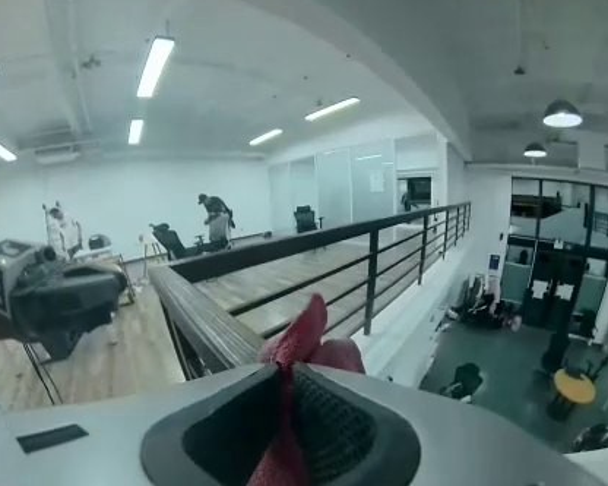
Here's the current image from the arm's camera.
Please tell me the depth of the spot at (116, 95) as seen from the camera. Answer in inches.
113.0
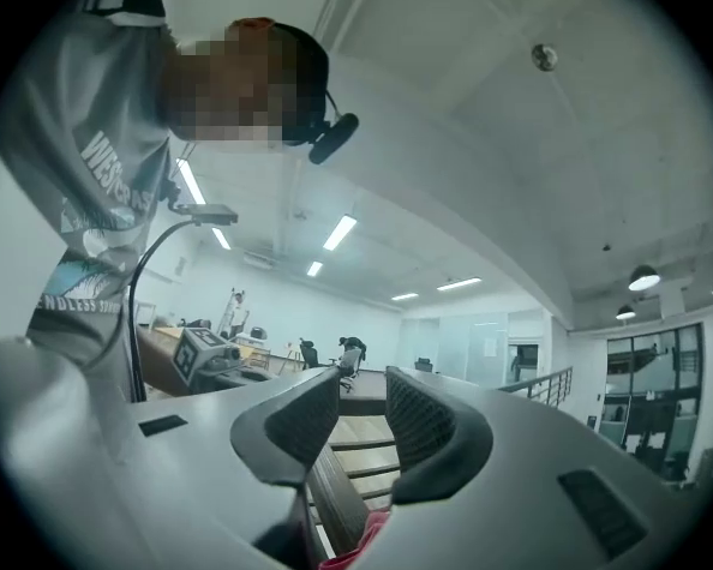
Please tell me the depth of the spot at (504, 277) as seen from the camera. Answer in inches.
162.7
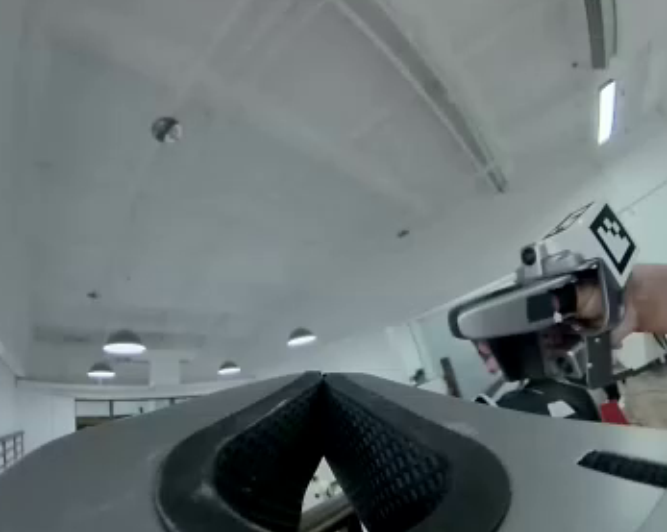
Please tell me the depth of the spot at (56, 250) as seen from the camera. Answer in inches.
127.8
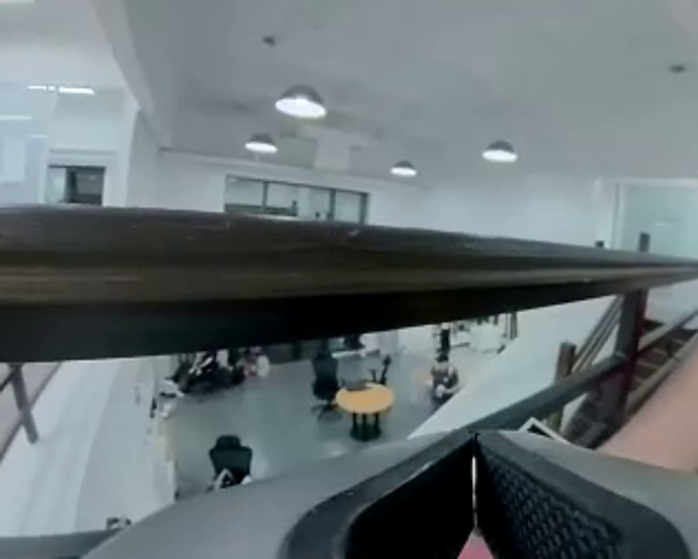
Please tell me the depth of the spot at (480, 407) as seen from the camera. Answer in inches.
105.8
